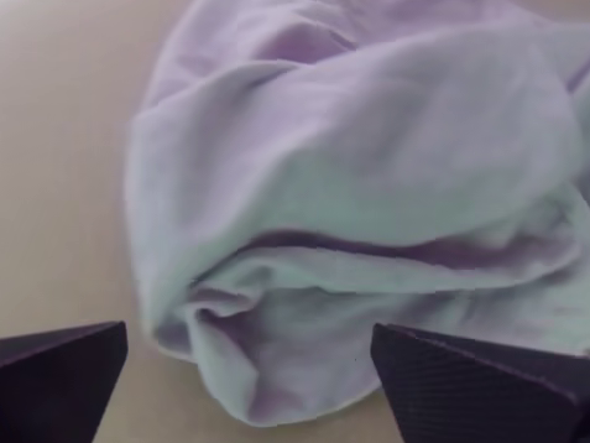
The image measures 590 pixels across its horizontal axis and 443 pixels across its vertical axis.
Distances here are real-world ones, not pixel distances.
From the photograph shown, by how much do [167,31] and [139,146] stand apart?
164 mm

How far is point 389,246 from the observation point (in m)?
0.20

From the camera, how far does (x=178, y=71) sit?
0.857 feet

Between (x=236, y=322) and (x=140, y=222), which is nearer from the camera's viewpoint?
(x=140, y=222)

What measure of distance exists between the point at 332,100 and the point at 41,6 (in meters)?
0.29

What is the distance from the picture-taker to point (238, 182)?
168 mm

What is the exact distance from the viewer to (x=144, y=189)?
17.0cm

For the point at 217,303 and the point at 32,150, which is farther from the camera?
the point at 32,150

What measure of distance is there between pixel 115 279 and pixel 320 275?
0.12 metres

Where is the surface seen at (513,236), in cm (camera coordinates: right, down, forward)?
(11.4, 0.8, 20.1)

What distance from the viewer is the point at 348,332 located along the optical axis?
213 millimetres

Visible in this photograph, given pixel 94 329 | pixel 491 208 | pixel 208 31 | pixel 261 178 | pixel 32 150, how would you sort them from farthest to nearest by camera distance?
pixel 208 31
pixel 32 150
pixel 491 208
pixel 261 178
pixel 94 329

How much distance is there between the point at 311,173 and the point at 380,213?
3.7 centimetres

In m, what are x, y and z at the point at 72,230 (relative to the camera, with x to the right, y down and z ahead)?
(-0.129, 0.005, 0.225)

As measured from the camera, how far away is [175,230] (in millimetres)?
166

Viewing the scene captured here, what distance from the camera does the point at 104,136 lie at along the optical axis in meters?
0.25

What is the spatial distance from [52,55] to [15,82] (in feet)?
0.12

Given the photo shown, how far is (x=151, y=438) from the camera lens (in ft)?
0.63

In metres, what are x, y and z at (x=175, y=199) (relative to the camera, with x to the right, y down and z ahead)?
(-0.049, -0.009, 0.169)

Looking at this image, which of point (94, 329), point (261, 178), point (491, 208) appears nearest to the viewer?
point (94, 329)

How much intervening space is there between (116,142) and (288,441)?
203mm

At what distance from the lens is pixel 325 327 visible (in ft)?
0.70

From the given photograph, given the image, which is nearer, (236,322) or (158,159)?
(158,159)
